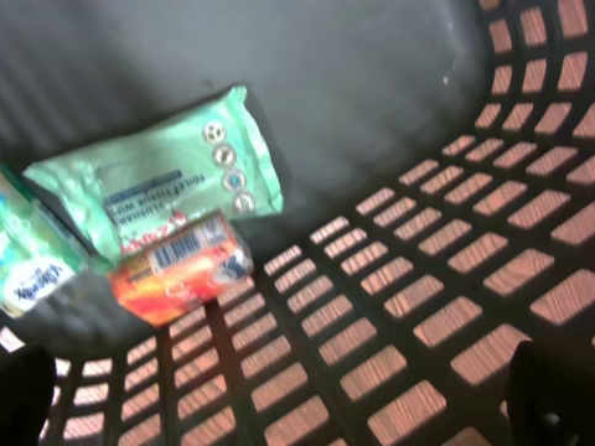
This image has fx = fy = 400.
Is point (560, 41) nearer the camera than point (16, 228) is? Answer yes or no. -> no
Is point (586, 79) less than 300 mm out from the lens? Answer yes or no. -> yes
Please report the distance between the lens and point (257, 68). (in millimeters) -> ~258 mm
What is the distance between the camera and point (275, 131)? (in millimeters) -> ~270 mm
Who's closer to the camera, point (363, 149) or point (46, 300)? -> point (46, 300)
Kindly provide the distance between point (560, 41) and point (257, 68). (in millimeters) -> ~176 mm
Please determine how far apart point (46, 300) and point (275, 131) are. (in millimeters) -> ~183 mm
